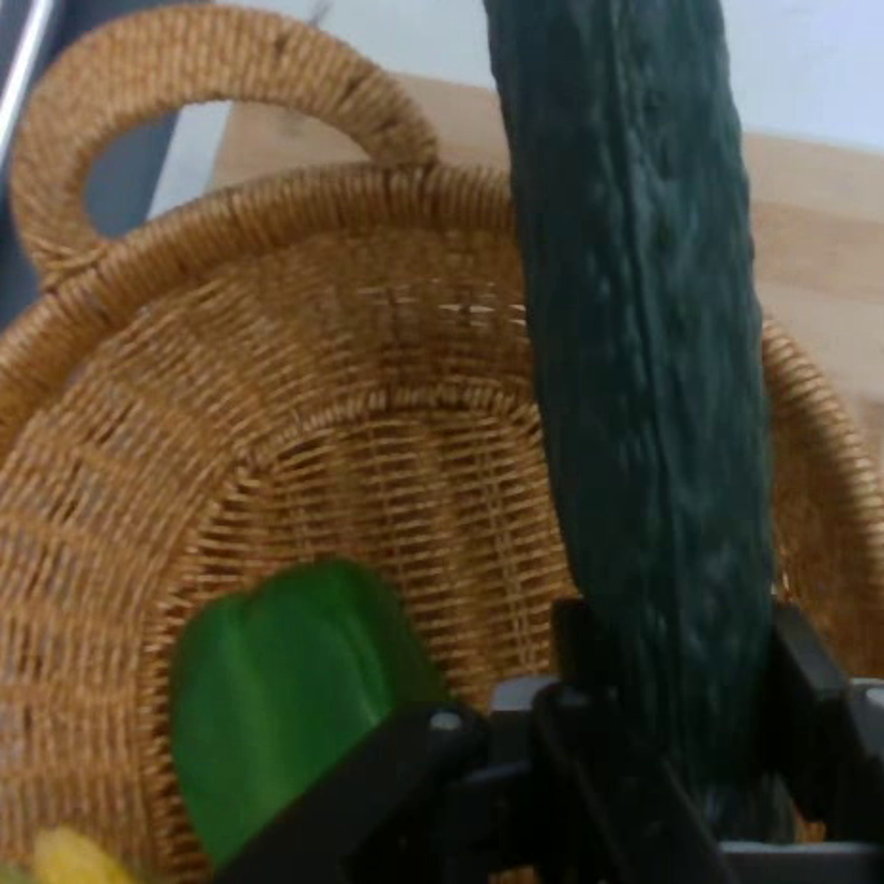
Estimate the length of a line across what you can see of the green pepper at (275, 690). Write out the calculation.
Real size ~ 7.0 cm
Opposite edges: (173, 765), (399, 600)
Size in pixels = sqrt((399 - 173)**2 + (765 - 600)**2) = 280 px
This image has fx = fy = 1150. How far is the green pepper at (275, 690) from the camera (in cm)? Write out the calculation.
Distance = focal length * real size / size in pixels = 1150 * 7.0 / 280 = 28.8 cm
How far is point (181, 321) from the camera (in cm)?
31.0
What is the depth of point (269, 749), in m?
0.277
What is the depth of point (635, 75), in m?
0.139
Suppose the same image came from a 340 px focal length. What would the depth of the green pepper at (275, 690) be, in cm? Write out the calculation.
Distance = focal length * real size / size in pixels = 340 * 7.0 / 280 = 8.5 cm
